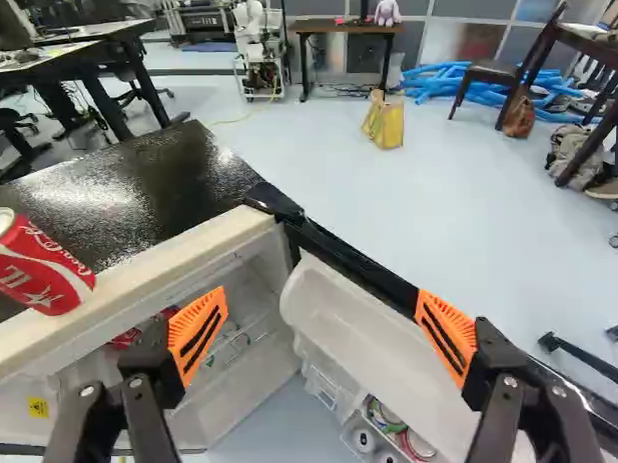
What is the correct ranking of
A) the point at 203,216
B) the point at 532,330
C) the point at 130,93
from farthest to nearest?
the point at 130,93, the point at 532,330, the point at 203,216

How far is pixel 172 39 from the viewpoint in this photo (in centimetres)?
486.1

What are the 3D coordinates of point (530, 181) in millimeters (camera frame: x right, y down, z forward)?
(1605, -364, 1654)

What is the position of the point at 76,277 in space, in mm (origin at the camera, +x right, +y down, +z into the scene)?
(-243, 49, 257)

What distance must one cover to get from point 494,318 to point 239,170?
1.209 metres

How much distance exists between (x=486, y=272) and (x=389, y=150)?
4.062ft

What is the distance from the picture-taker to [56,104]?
8.345 feet

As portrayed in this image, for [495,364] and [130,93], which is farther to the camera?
[130,93]

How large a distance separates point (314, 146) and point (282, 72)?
4.134 feet

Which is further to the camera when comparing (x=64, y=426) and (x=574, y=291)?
(x=574, y=291)

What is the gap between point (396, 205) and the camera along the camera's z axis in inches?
60.07

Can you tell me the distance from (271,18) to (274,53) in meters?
0.336

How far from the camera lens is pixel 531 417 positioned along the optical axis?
9.4 centimetres

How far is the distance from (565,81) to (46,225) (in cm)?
431.0

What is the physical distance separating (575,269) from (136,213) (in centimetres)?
183.0

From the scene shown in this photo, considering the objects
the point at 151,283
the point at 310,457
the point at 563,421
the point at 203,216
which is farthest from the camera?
the point at 310,457

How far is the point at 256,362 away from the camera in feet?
2.695

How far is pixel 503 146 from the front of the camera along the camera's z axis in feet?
6.522

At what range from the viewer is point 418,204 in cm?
152.3

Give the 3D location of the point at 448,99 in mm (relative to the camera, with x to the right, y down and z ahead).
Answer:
(1613, -1527, 2747)

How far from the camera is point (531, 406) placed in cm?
9.2

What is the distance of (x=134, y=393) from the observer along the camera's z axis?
0.100m

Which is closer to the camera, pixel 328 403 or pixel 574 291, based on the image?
pixel 328 403
